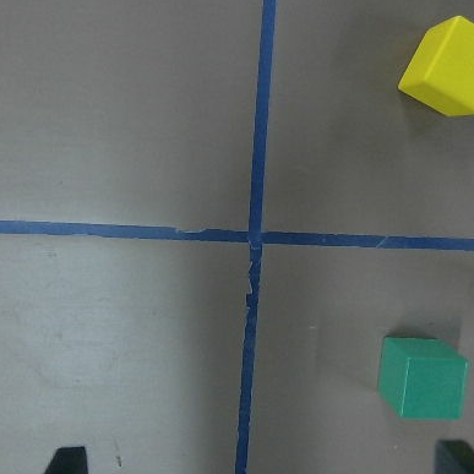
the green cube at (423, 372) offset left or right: 5.8 inches to the right.
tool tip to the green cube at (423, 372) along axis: 10.4 inches.
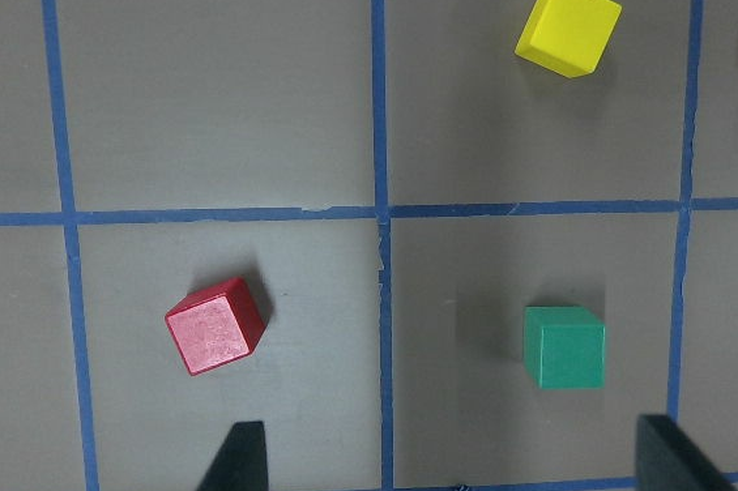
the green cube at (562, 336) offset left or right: 4.0 inches to the right.
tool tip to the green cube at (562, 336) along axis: 10.1 inches.
